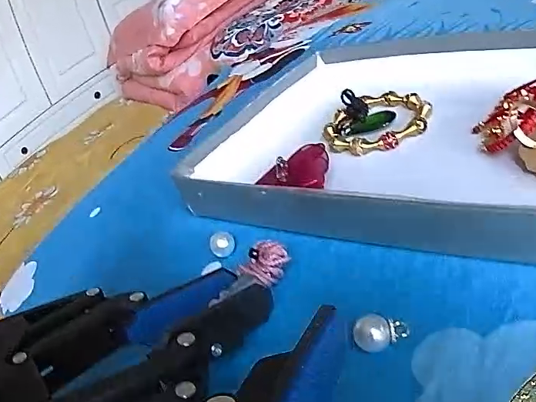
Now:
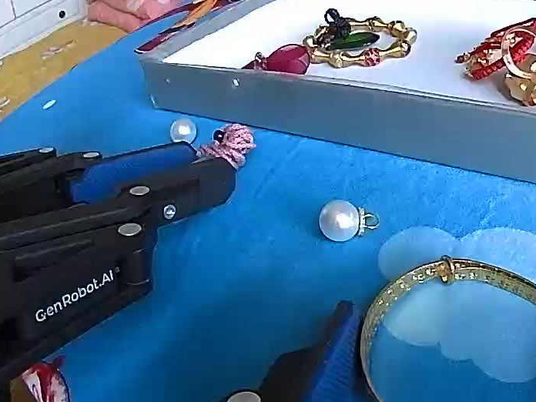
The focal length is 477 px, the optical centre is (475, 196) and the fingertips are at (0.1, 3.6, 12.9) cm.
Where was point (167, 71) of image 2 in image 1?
[197, 185]
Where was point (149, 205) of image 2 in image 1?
[198, 352]
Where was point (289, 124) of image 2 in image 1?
[319, 228]
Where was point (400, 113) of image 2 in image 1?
[420, 217]
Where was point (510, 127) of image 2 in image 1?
[522, 224]
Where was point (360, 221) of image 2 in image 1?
[391, 331]
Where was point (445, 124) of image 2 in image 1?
[463, 223]
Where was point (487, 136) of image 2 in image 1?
[503, 231]
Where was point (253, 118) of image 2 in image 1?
[285, 224]
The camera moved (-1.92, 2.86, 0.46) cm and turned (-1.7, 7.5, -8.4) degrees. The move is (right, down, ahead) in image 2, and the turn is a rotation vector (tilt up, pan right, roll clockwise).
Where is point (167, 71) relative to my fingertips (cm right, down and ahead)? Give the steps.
Match in image 1: (197, 185)
Lens distortion: too large to triangulate
Depth by eye ~ 20.7 cm
Right of the camera ~ -16.3 cm
Down from the camera ~ -6.6 cm
From the fingertips = (right, down, depth) - fingertips = (-16.3, -6.6, 20.7) - (0.1, 3.6, 12.9) = (-16.4, -10.2, 7.8) cm
Would closing now pinch that exact spot? no
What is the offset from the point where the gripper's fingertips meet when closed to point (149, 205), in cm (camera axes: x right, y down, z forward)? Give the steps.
Match in image 1: (198, 352)
Lens distortion: too large to triangulate
Depth by eye ~ 12.2 cm
Right of the camera ~ -10.1 cm
Down from the camera ~ 0.3 cm
From the fingertips = (right, down, depth) - fingertips = (-10.1, 0.3, 12.2) - (0.1, 3.6, 12.9) = (-10.2, -3.3, -0.7) cm
Would closing now pinch that exact spot? no
